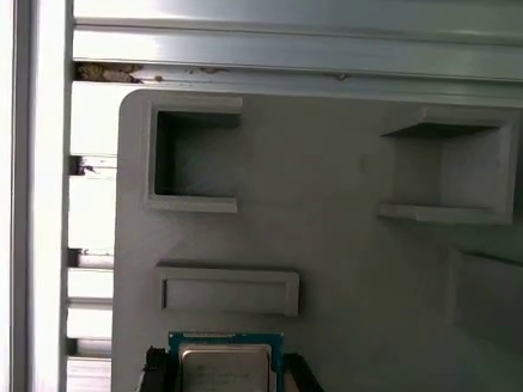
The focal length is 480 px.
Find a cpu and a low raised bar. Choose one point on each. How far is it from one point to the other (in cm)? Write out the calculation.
Cpu: at (226, 389), depth: about 15.4 cm
Low raised bar: at (227, 291), depth: about 19.0 cm
Difference in the image plane: about 2.7 cm
Depth difference = 19.0 - 15.4 = 3.6 cm
Straight-line distance = sqrt(difference in the image plane^2 + depth difference^2) = sqrt(2.7^2 + 3.6^2) = 4.5 cm
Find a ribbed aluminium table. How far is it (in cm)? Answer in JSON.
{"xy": [303, 34], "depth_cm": 20.0}
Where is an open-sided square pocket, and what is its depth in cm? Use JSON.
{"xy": [193, 161], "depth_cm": 19.6}
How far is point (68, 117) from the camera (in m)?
0.203
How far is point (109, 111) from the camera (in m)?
0.201
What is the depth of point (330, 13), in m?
0.199
